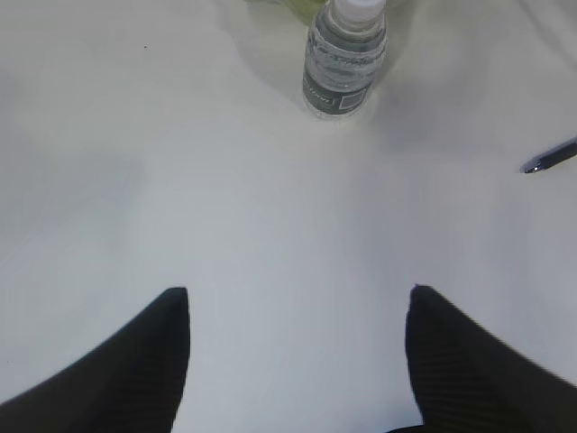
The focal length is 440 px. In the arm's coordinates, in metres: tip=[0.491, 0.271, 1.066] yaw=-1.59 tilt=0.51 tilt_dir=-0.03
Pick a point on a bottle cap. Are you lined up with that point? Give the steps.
Bottle cap: pixel (363, 13)
Going straight down, the gripper lands at: (291, 282)
Error right in the image ≈ 0.041 m
Error up in the image ≈ 0.164 m
Image right, in the arm's axes = (cos(yaw), sin(yaw)) = (cos(-1.59), sin(-1.59)) = (-0.019, -1.000)
Image up, in the arm's axes = (-sin(yaw), cos(yaw)) = (1.000, -0.019)
Move = error right · image right + error up · image up = 0.041 · (-0.019, -1.000) + 0.164 · (1.000, -0.019) = (0.163, -0.044) m
New position = tip + move = (0.491, 0.271) + (0.163, -0.044) = (0.654, 0.227) m
Distance to move = √(0.163² + (-0.044)²) = 0.169 m
Lined up (within 0.02 m)? 0.169 ≥ 0.02, so no
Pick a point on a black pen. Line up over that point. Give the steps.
Black pen: pixel (535, 166)
Going straight down, the gripper lands at: (291, 282)
Error right in the image ≈ 0.228 m
Error up in the image ≈ 0.109 m
Image right, in the arm's axes = (cos(yaw), sin(yaw)) = (cos(-1.59), sin(-1.59)) = (-0.019, -1.000)
Image up, in the arm's axes = (-sin(yaw), cos(yaw)) = (1.000, -0.019)
Move = error right · image right + error up · image up = 0.228 · (-0.019, -1.000) + 0.109 · (1.000, -0.019) = (0.105, -0.230) m
New position = tip + move = (0.491, 0.271) + (0.105, -0.230) = (0.596, 0.041) m
Distance to move = √(0.105² + (-0.230)²) = 0.253 m
Lined up already (within 0.02 m)? 0.253 ≥ 0.02, so no
